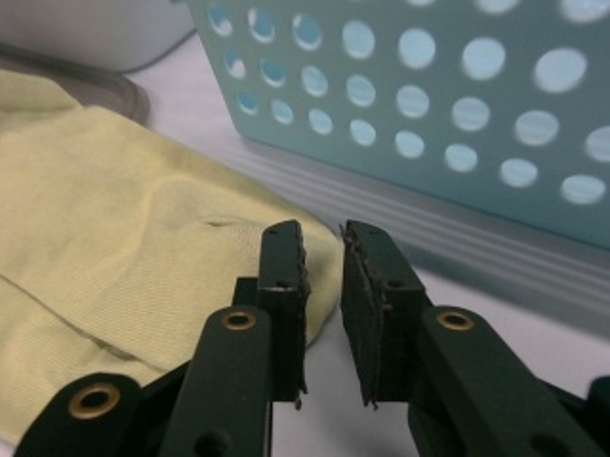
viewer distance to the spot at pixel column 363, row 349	80 mm
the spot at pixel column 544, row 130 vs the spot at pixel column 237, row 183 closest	the spot at pixel column 544, row 130
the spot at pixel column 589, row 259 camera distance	117 mm
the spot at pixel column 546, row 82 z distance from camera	89 mm
